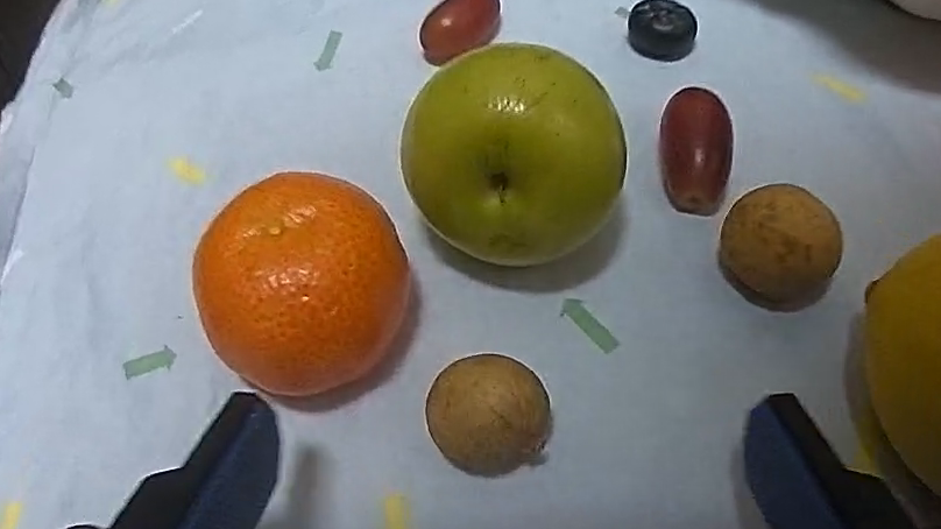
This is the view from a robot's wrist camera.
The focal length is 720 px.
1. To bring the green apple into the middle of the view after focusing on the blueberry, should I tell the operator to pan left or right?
left
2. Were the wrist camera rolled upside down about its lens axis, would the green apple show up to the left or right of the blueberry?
right
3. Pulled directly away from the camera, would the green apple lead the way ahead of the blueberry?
no
